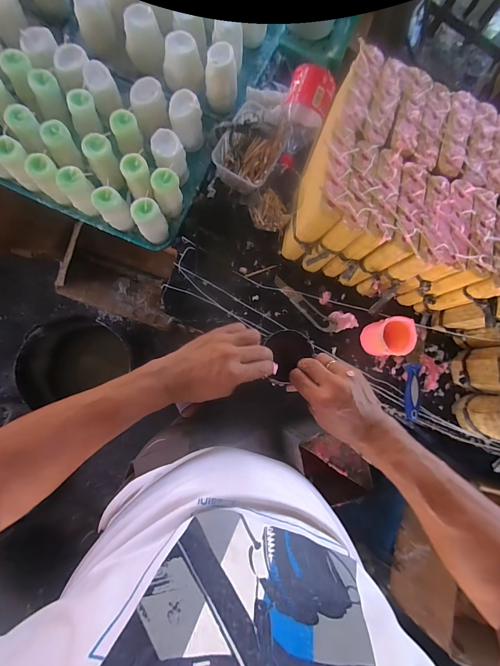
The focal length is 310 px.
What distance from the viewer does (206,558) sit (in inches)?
9.22

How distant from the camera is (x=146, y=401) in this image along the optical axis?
0.366 m

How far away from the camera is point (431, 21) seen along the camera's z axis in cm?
164.0

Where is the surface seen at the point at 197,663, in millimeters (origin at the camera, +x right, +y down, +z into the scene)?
(-27, 175, 165)

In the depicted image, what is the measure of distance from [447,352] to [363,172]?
0.479 m

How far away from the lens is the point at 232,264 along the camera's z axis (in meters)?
0.679

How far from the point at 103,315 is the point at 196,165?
89.9cm

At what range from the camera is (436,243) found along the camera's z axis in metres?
0.520

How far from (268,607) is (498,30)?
290.1cm

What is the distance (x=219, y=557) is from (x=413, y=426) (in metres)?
0.938

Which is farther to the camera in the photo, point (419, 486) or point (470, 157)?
point (470, 157)

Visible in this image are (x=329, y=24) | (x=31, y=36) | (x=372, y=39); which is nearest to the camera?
(x=31, y=36)

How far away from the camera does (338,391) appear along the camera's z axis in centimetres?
38.2

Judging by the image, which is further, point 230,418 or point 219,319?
point 230,418

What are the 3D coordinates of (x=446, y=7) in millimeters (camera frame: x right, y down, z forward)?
(1007, -1671, 1598)

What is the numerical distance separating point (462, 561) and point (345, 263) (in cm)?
48.1

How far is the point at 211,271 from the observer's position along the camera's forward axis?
667 millimetres

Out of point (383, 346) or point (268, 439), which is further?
point (268, 439)

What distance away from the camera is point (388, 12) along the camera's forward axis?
1.635m

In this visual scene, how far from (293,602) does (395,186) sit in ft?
1.878

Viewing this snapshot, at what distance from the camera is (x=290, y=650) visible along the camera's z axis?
0.192m

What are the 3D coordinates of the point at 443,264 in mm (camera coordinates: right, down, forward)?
(326, -115, 525)

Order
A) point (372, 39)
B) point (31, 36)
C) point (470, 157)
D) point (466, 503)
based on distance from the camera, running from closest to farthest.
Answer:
point (466, 503)
point (470, 157)
point (31, 36)
point (372, 39)
